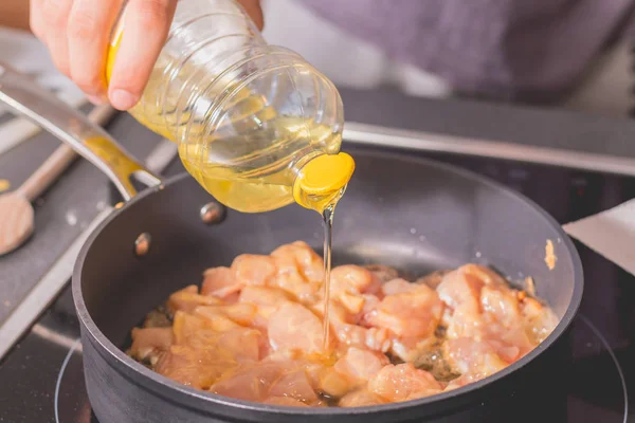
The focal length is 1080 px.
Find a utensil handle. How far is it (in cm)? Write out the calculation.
Location: (59, 159)
Edge pixels: (24, 197), (109, 106)
Apparent size = sqrt((109 - 24)^2 + (197 - 106)^2) = 125 px
Real size: about 8.8 cm
Depth = focal length * real size / apparent size = 1080 * 8.8 / 125 = 76.0 cm
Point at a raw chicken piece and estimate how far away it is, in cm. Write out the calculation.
Location: (266, 383)
Edge pixels: (212, 385), (310, 385)
Apparent size = 310 - 212 = 98 px
Real size: about 5.2 cm
Depth = focal length * real size / apparent size = 1080 * 5.2 / 98 = 57.3 cm
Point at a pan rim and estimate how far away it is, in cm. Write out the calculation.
Location: (274, 409)
Edge pixels: (84, 337), (583, 287)
Apparent size = sqrt((583 - 84)^2 + (337 - 287)^2) = 501 px
Real size: about 23.2 cm
Depth = focal length * real size / apparent size = 1080 * 23.2 / 501 = 50.0 cm
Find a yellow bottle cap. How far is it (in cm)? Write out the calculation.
Location: (323, 177)
Edge pixels: (293, 196), (351, 159)
Apparent size = sqrt((351 - 293)^2 + (196 - 159)^2) = 69 px
Real size: about 3.5 cm
Depth = focal length * real size / apparent size = 1080 * 3.5 / 69 = 54.8 cm
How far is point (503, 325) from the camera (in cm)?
62.5
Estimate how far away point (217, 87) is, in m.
0.594
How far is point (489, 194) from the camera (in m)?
0.668
